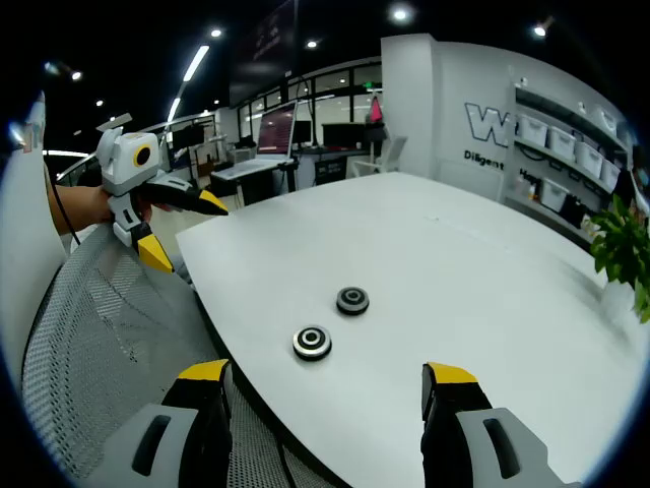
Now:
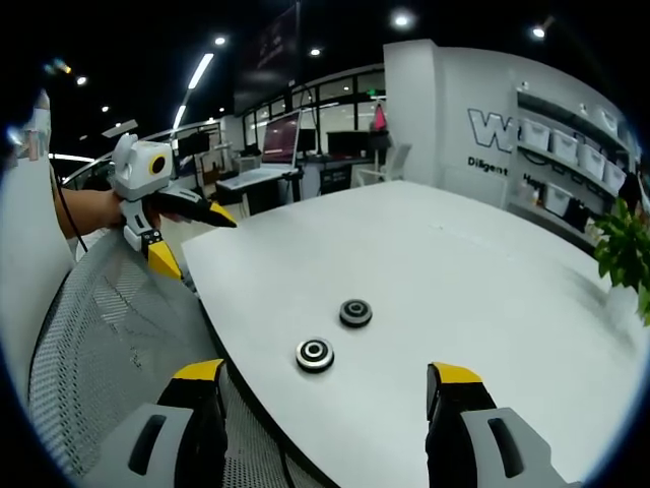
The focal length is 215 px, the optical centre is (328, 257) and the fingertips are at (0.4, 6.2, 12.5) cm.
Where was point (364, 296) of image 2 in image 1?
[360, 284]
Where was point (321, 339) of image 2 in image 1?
[318, 326]
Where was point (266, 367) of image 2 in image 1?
[263, 357]
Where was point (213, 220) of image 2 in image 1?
[204, 208]
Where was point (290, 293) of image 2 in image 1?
[286, 281]
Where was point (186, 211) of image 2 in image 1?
[176, 201]
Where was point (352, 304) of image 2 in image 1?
[349, 292]
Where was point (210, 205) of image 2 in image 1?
[200, 193]
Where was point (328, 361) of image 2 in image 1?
[326, 349]
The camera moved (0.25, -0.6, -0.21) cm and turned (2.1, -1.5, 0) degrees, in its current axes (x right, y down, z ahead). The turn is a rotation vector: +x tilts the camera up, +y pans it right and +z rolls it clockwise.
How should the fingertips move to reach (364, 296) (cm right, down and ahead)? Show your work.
Same point in image 1: (360, 284)
Lens distortion: small
Without the rotation = (360, 284) rotated by (-2.1, 1.5, 0) degrees = (366, 292)
Parallax in y = 292 - 296 = -4 px, too small to triangulate
Depth ≈ 32.4 cm
Right of the camera = (x - centre x) × depth / focal length = (364 - 328) × 32.4 / 215 = 5.4 cm
Down from the camera = (y - centre y) × depth / focal length = (296 - 257) × 32.4 / 215 = 5.9 cm
Offset = (right, down, depth) - fingertips = (5.4, 5.9, 32.4) - (0.4, 6.2, 12.5) = (5.0, -0.3, 19.9) cm
Is that point where the fingertips would close? no
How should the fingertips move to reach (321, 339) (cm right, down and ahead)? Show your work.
Same point in image 1: (318, 326)
Lens distortion: small
Without the rotation = (318, 326) rotated by (-2.1, 1.5, 0) degrees = (324, 335)
Parallax in y = 335 - 339 = -4 px, too small to triangulate
Depth ≈ 23.4 cm
Right of the camera ≈ -0.8 cm
Down from the camera ≈ 9.3 cm
Offset = (right, down, depth) - fingertips = (-0.8, 9.3, 23.4) - (0.4, 6.2, 12.5) = (-1.2, 3.1, 10.9) cm
Is that point where the fingertips would close? no
